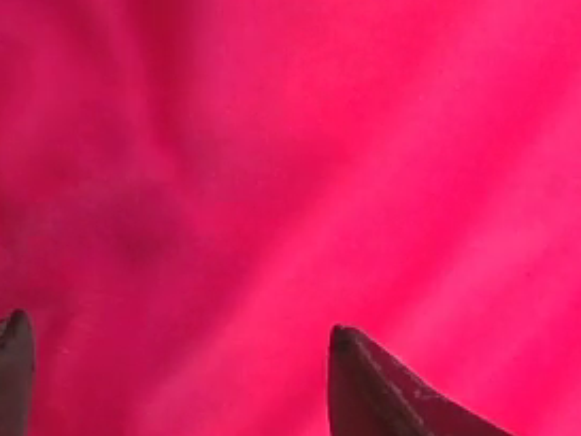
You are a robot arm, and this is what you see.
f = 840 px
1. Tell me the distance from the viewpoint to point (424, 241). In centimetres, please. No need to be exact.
26
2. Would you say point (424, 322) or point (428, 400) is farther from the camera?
point (424, 322)
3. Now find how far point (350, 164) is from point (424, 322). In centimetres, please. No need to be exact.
7
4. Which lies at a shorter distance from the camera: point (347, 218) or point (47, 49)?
point (47, 49)
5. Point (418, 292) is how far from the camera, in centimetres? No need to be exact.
26
